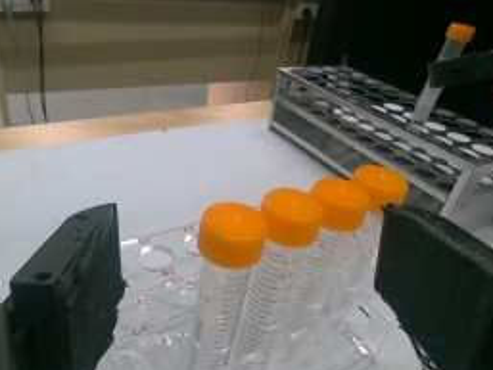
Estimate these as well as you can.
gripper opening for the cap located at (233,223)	1.9 centimetres
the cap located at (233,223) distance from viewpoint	12.5 centimetres
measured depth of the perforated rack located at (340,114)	42.7 centimetres
